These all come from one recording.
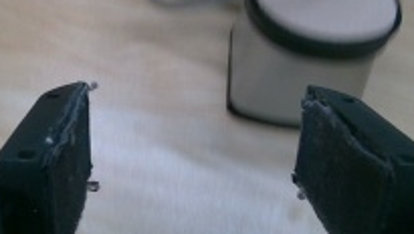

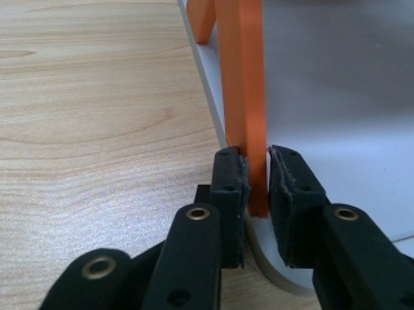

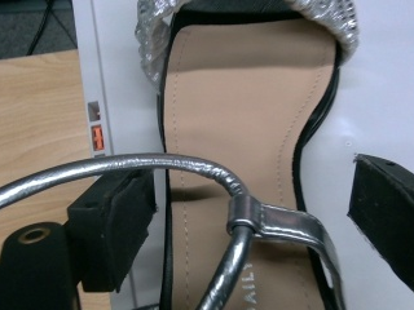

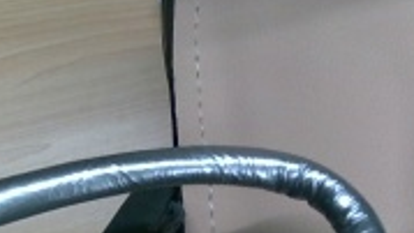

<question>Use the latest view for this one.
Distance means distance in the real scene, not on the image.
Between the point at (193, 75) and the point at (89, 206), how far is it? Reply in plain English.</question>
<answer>roughly 241 millimetres</answer>
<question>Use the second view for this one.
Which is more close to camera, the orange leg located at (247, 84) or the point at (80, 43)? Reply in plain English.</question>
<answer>The orange leg located at (247, 84) is in front.</answer>
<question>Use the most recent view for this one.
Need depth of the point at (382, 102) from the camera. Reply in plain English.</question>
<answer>I'd estimate 83 millimetres.</answer>
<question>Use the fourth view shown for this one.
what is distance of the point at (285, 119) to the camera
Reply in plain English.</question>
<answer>Around 86 millimetres.</answer>
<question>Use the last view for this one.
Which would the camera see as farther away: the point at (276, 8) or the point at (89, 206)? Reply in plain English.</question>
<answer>The point at (89, 206), by depth.</answer>
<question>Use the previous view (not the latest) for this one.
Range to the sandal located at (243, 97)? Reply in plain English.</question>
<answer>The sandal located at (243, 97) sits about 124 millimetres away.</answer>
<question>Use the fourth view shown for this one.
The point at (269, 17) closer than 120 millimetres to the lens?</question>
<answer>yes</answer>
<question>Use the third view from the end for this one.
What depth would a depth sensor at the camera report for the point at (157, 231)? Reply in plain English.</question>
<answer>Somewhere near 111 millimetres.</answer>
